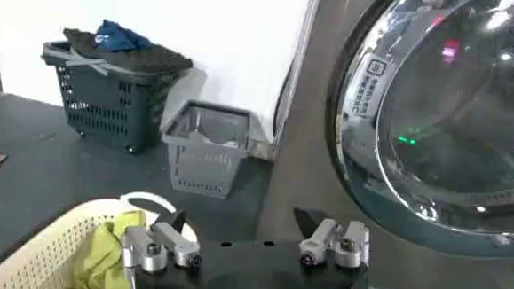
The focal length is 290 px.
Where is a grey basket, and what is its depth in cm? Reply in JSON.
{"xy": [195, 129], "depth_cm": 134.2}
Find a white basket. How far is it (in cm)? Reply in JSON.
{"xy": [29, 277], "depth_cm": 49.6}
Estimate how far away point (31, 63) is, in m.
1.380
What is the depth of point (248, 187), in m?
1.159
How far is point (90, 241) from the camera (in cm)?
60.2
